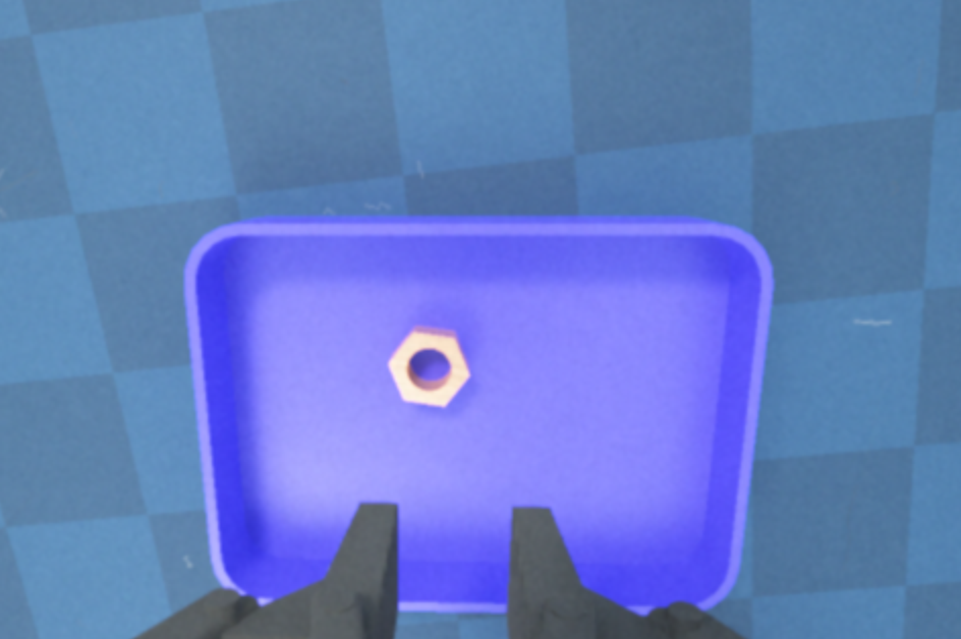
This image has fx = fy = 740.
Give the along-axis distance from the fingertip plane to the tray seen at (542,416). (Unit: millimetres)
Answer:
About 84 millimetres, forward only.
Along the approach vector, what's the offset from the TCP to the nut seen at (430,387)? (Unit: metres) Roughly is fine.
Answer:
0.08 metres in the pointing direction.
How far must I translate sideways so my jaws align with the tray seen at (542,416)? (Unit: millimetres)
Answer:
Around 25 millimetres to the right.
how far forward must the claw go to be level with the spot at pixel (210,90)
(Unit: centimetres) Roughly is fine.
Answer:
Estimated 9 centimetres.
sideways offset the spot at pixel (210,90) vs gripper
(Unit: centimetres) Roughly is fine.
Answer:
My estimate is 7 centimetres to the left.
